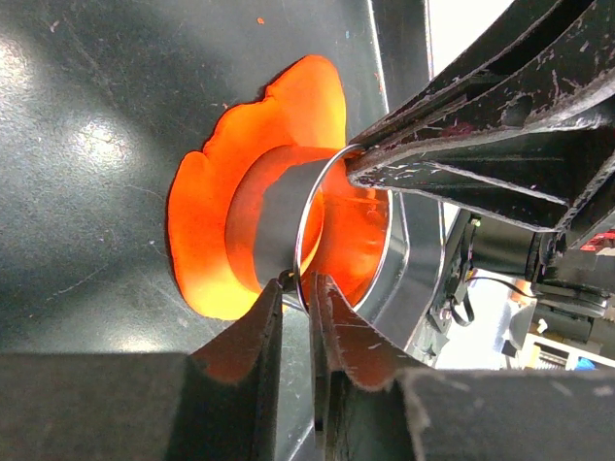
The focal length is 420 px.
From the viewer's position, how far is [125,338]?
139mm

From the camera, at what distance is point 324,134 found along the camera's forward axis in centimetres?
20.0

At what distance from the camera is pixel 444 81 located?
133 millimetres

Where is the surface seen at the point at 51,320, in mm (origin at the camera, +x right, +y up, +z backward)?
(-73, -26, -117)

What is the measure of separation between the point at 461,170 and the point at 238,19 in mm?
94

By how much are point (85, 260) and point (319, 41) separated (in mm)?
132

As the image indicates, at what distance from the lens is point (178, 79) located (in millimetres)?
133

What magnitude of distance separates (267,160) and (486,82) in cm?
8.1

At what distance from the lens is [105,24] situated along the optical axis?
11.2 cm

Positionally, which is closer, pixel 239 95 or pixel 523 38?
pixel 523 38

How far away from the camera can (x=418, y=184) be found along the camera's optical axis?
0.543 ft

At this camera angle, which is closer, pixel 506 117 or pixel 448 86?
pixel 506 117

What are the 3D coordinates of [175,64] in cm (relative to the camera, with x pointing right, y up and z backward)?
(-4.2, 5.2, -13.1)

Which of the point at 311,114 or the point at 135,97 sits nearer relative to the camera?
the point at 135,97

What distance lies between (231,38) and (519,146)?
10.3 centimetres

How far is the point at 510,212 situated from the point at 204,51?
12.2 cm

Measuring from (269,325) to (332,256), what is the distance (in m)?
0.103

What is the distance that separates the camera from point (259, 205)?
0.505 feet

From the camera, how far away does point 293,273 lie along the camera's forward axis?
5.58 inches

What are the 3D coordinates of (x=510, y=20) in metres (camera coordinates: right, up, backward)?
(0.056, 0.058, -0.116)

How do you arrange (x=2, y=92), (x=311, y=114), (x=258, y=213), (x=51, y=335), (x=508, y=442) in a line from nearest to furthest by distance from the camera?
(x=508, y=442) < (x=2, y=92) < (x=51, y=335) < (x=258, y=213) < (x=311, y=114)

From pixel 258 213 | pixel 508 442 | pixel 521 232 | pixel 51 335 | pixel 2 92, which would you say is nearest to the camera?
pixel 508 442

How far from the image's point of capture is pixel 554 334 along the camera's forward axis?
3638 millimetres
